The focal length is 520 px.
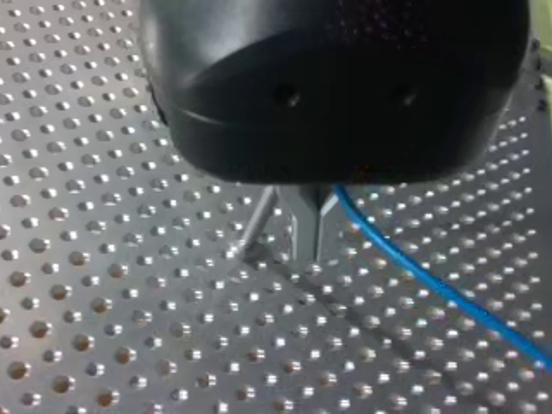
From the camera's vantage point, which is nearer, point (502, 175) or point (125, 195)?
point (125, 195)

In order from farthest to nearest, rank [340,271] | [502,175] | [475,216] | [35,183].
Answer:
[502,175]
[475,216]
[340,271]
[35,183]

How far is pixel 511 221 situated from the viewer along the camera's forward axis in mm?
374

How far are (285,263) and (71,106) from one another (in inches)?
6.26

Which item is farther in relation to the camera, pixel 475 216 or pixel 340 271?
pixel 475 216

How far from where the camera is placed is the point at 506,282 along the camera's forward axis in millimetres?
342

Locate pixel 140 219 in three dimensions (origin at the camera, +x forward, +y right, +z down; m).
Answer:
(0.289, -0.075, 0.007)

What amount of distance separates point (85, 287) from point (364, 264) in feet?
0.521

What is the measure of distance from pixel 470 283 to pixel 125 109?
0.797ft

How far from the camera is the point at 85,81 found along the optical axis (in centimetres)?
33.1

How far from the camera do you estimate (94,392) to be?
23.5 centimetres

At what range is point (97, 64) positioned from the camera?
1.120ft

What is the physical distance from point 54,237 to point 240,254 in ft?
0.320

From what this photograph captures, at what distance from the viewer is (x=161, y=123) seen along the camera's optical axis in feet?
1.082

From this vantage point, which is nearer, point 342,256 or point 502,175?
point 342,256

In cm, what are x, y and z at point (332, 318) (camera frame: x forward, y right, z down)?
(29.0, 3.1, 6.2)

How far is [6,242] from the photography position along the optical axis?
26.0cm

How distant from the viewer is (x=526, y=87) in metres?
0.474

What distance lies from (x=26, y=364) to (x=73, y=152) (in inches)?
4.77

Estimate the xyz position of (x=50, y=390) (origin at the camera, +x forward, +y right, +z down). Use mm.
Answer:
(230, -99, 81)

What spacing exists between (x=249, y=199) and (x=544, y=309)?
20.4 centimetres

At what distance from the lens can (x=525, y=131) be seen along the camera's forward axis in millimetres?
436

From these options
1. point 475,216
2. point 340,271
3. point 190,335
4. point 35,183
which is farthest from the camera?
point 475,216
